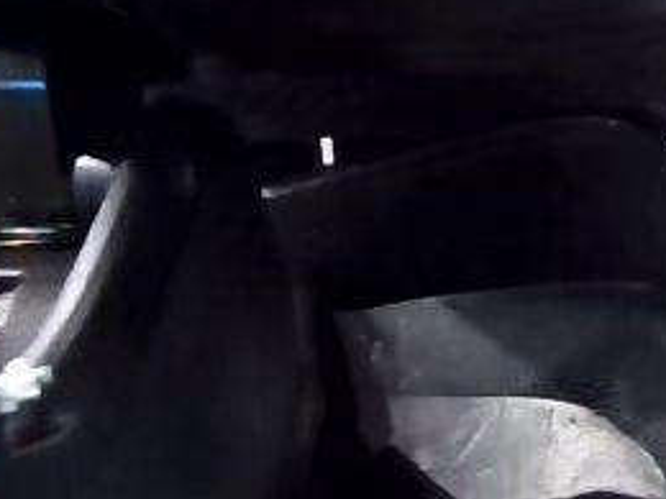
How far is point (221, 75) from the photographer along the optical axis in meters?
0.06

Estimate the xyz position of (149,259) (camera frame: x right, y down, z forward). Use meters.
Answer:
(-0.013, 0.001, 0.056)

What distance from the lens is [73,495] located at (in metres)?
0.05

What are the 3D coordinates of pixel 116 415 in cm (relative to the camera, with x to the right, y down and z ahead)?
(-1.4, 1.1, 5.3)

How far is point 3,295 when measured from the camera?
0.05 metres

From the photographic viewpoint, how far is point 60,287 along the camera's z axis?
0.05 metres

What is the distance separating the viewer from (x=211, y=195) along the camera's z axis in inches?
2.43

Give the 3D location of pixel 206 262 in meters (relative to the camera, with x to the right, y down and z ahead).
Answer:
(-0.010, 0.001, 0.061)

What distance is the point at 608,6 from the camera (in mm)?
50

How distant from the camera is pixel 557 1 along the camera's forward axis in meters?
0.05

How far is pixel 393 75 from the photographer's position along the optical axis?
59 mm

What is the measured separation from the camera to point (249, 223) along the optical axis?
6.5 cm
